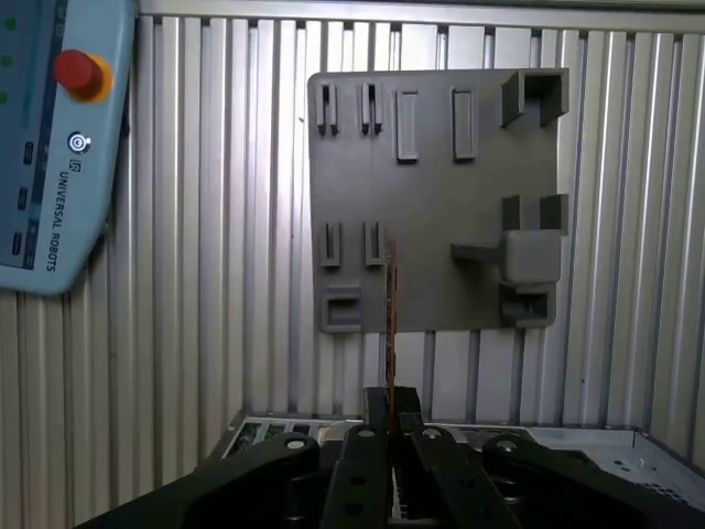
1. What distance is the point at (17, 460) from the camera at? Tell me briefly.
The point at (17, 460) sits 38.7 centimetres from the camera.
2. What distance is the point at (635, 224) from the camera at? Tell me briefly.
The point at (635, 224) sits 37.2 centimetres from the camera.
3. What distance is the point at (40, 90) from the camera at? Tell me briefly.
The point at (40, 90) sits 33.0 centimetres from the camera.
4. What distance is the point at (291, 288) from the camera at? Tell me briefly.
The point at (291, 288) sits 37.3 centimetres from the camera.
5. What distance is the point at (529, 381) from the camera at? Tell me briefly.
The point at (529, 381) sits 38.2 centimetres from the camera.
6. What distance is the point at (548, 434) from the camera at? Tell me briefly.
The point at (548, 434) sits 37.4 centimetres from the camera.
